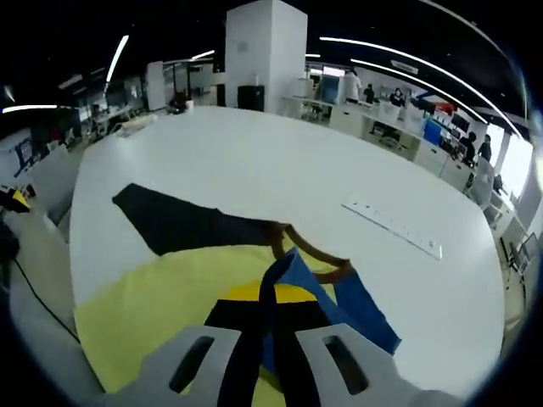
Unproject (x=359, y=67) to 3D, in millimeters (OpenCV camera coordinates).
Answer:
(3089, -4676, 4204)

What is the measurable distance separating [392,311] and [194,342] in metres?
0.287

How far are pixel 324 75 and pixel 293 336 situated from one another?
8.344ft

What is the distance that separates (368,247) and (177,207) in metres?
0.397

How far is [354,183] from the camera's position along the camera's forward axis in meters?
0.461

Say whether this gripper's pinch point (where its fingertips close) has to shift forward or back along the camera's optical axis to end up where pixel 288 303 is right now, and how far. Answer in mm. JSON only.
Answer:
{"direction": "back", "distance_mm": 50}

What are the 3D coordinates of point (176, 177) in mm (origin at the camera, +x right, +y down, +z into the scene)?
(-254, -74, 449)

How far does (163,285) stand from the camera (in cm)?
21.8

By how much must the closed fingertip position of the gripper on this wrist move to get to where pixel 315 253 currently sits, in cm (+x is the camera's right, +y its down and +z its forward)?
(6.5, 2.5, 15.4)

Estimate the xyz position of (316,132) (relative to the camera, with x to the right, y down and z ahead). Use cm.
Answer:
(22.7, -34.5, 79.6)

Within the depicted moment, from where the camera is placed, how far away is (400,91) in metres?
3.608

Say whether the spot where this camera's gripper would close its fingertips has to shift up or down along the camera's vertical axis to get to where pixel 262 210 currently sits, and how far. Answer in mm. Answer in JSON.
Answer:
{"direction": "up", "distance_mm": 43}

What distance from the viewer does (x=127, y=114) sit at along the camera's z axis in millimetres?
3537

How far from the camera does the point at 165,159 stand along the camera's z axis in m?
0.538

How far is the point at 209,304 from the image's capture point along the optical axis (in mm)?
206

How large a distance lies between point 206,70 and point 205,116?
5264 millimetres

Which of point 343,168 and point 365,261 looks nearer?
point 365,261

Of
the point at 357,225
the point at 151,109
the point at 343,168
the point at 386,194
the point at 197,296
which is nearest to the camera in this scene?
the point at 197,296

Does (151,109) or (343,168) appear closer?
(343,168)

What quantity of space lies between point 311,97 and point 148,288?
105.79 inches

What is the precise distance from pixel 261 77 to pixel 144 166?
2.508 metres

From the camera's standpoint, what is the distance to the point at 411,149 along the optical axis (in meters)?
1.773

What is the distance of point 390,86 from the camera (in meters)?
3.910

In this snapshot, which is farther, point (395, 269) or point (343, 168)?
point (343, 168)

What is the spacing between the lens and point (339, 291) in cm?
22.6

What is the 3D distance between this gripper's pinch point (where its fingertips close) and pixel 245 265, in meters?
0.145

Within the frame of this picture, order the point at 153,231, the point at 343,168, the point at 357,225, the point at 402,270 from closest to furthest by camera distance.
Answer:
the point at 402,270 → the point at 153,231 → the point at 357,225 → the point at 343,168
